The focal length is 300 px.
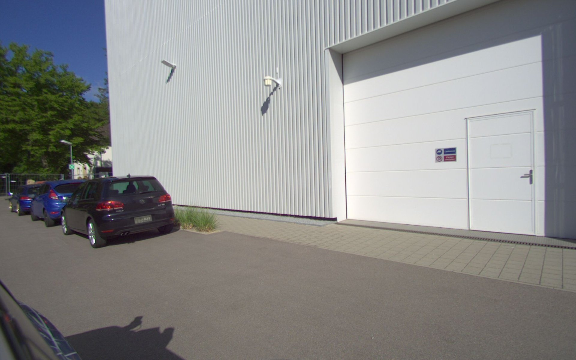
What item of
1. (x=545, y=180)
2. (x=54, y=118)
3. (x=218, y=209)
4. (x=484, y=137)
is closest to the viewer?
(x=545, y=180)

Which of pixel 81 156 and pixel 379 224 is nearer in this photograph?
pixel 379 224

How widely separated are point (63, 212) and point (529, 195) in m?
11.0

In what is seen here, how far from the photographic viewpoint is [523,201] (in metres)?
5.54

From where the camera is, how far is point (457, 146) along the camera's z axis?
630 centimetres

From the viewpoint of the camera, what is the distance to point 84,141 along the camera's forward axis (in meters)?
32.9

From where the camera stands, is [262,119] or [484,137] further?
[262,119]

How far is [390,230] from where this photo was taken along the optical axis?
7039mm

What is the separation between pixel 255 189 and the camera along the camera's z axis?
31.5 ft

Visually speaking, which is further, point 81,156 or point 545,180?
point 81,156

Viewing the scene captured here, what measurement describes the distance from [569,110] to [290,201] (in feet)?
20.0

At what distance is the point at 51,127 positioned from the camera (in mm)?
30502

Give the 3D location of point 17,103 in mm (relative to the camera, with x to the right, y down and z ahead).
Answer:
(-24035, -6655, 27079)

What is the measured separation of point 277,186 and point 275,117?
2.00m

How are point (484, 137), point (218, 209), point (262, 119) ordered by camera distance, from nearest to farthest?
point (484, 137) < point (262, 119) < point (218, 209)

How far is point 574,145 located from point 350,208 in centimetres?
451

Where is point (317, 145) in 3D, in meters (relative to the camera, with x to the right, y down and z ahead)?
(0.90, -0.85, 7.90)

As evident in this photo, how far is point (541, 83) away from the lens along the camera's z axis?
5.34 meters

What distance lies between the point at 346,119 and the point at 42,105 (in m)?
34.3

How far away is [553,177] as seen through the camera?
5.27m

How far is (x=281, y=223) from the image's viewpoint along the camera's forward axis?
8027mm

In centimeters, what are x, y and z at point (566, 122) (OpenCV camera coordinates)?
(483, -93, 511)

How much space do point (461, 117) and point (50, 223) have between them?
39.0 feet
